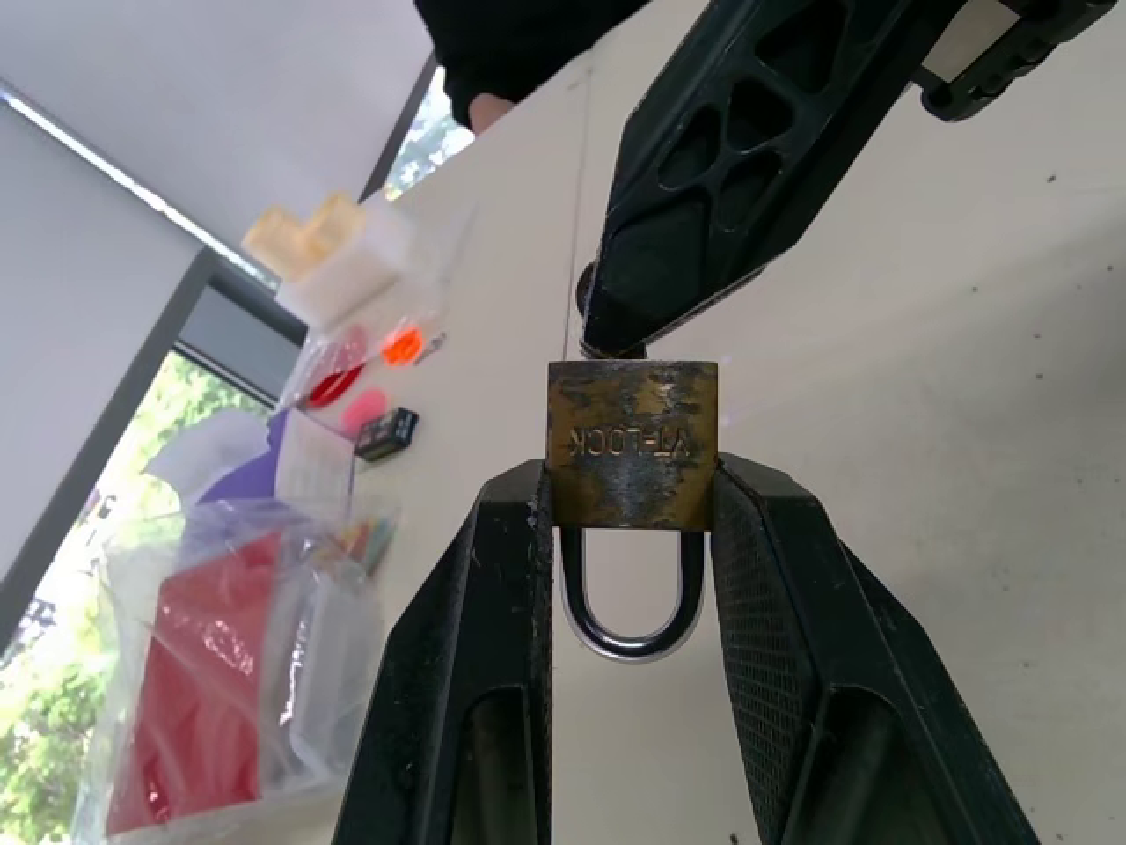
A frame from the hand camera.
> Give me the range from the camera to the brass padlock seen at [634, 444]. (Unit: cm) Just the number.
10
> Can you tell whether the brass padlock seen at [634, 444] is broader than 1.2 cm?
Yep.
